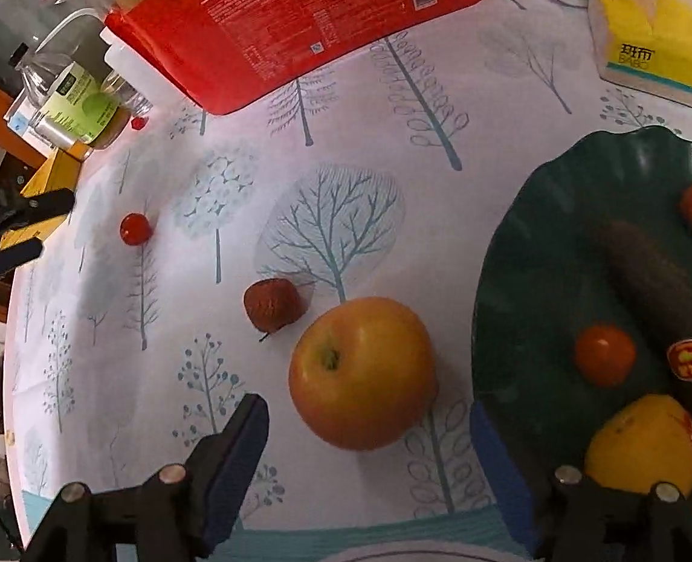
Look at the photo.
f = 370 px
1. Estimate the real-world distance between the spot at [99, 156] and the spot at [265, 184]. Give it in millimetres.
Measured point to point, the spot at [99, 156] and the spot at [265, 184] are 322 mm apart.
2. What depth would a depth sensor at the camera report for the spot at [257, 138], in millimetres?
Looking through the camera, the spot at [257, 138] is about 275 mm away.
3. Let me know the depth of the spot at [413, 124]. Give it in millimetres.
Seen from the camera, the spot at [413, 124] lies at a depth of 228 mm.
